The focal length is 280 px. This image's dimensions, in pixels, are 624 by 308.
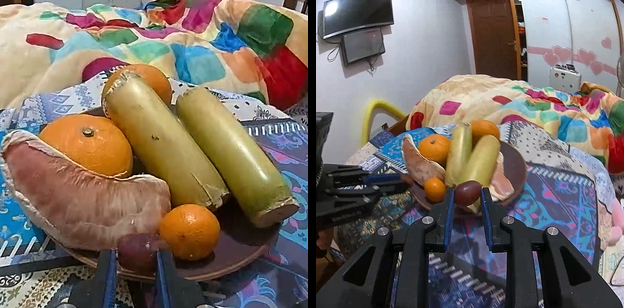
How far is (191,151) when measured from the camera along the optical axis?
6.91 inches

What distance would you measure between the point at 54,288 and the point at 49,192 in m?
0.061

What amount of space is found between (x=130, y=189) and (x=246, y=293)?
9.7 cm

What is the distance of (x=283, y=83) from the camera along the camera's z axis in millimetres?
596

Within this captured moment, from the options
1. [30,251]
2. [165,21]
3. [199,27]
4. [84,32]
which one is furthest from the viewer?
[165,21]

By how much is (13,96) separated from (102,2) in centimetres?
136.5

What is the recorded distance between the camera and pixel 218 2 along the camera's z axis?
2.533 feet

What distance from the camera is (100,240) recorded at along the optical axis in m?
0.138

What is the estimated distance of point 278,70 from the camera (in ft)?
2.004

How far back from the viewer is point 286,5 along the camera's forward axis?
143.1 centimetres

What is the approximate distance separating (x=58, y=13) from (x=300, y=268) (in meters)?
0.890

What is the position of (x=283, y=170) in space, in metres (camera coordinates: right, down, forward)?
(0.127, 0.014, 0.258)

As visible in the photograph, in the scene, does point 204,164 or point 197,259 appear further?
point 204,164

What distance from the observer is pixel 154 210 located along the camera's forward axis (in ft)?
0.512

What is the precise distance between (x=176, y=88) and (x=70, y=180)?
1.071ft

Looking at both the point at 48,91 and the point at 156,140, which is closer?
the point at 156,140

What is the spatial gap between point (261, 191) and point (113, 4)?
167.1 cm

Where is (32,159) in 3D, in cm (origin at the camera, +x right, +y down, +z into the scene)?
(-5.8, 0.2, 12.8)

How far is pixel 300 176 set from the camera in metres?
0.255

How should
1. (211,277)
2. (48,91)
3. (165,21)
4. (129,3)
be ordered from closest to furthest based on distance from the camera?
(211,277) → (48,91) → (165,21) → (129,3)

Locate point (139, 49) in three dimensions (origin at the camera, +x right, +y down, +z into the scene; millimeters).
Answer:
(-29, -222, 568)

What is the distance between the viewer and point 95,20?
0.842 meters

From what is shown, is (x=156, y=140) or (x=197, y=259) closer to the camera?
(x=197, y=259)
